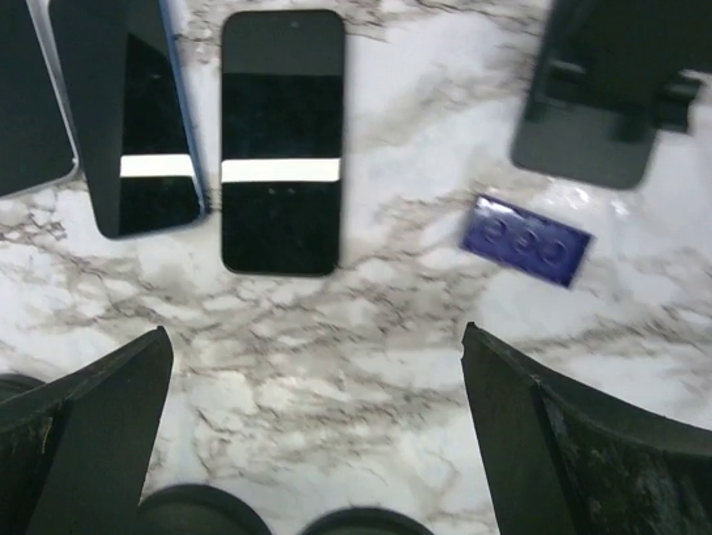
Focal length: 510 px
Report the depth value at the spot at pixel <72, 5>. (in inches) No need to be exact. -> 11 in
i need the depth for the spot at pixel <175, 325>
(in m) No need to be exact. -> 0.32 m
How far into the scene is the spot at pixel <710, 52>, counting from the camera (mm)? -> 203 mm
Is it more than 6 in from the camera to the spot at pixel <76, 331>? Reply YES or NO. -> YES
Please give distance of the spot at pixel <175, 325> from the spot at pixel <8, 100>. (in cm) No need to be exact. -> 17 cm
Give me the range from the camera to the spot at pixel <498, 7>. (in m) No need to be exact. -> 0.28 m
